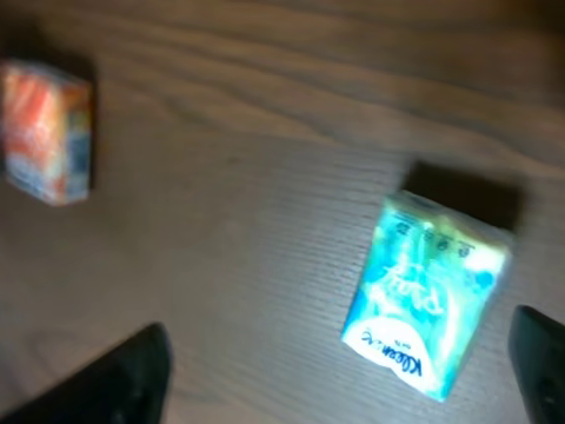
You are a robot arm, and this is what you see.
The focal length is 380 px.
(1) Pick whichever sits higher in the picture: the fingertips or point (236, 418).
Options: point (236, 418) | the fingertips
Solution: the fingertips
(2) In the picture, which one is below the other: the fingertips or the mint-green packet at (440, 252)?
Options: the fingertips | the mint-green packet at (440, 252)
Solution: the fingertips
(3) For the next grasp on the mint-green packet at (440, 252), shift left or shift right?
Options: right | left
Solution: right
